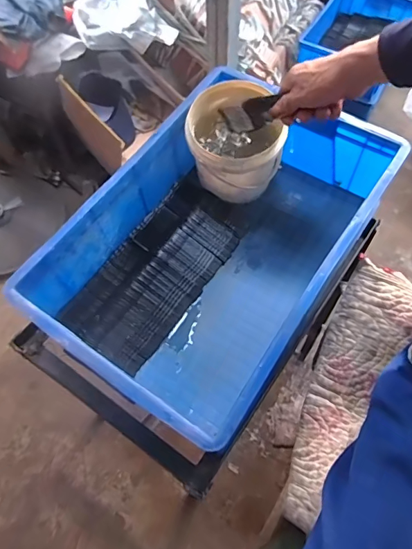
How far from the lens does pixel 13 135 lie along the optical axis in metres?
1.78

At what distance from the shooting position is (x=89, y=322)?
0.65m

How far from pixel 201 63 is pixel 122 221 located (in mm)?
1143

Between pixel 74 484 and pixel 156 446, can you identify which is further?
pixel 74 484

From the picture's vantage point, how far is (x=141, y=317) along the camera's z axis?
66.1 cm

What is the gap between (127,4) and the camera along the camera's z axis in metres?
1.45

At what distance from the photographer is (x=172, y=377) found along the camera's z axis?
25.01 inches

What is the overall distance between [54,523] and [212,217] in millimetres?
952

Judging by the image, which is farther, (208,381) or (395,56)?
(208,381)

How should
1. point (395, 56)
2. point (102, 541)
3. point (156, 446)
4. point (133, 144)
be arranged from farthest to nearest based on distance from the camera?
point (133, 144) → point (102, 541) → point (156, 446) → point (395, 56)

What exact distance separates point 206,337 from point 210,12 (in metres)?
1.06

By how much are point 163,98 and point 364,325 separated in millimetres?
1279

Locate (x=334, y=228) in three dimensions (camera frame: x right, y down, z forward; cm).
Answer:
(22.8, -8.2, 73.9)

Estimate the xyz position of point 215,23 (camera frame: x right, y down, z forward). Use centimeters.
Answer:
(2.8, -77.5, 126.1)

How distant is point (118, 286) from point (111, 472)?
30.02 inches

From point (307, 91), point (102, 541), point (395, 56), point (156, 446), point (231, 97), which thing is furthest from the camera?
point (102, 541)

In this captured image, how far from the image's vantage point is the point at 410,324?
0.52 metres

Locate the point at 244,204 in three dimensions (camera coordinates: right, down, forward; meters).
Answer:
(0.072, -0.130, 0.767)

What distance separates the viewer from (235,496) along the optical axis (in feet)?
3.74

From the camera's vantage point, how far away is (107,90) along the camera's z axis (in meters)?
1.49

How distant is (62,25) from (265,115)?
1012 mm

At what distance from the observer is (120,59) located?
4.875ft

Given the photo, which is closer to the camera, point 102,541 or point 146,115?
point 102,541
